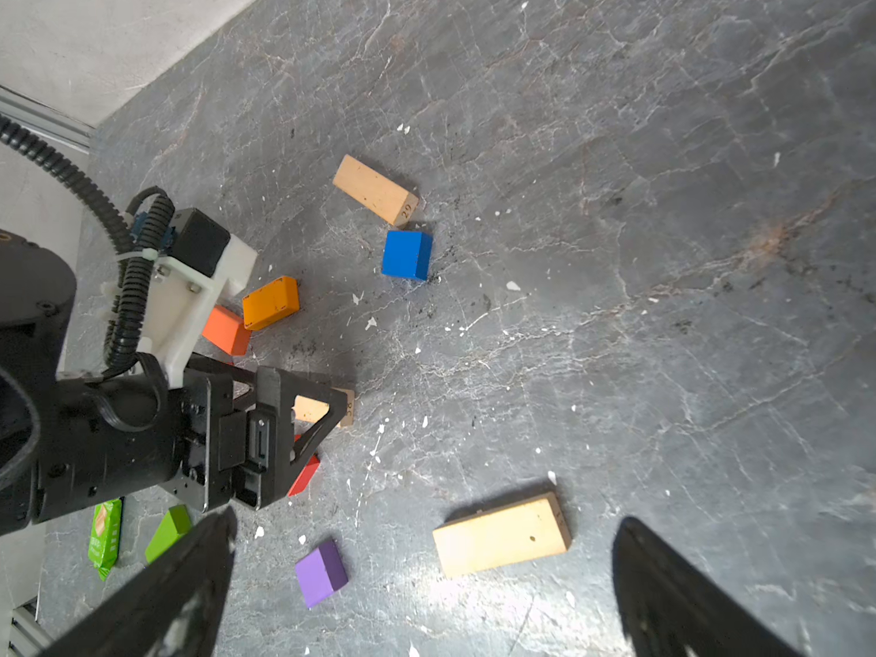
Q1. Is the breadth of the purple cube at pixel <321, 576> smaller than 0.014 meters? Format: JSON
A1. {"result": false}

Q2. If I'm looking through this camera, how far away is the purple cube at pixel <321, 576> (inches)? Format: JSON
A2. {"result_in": 10.7}

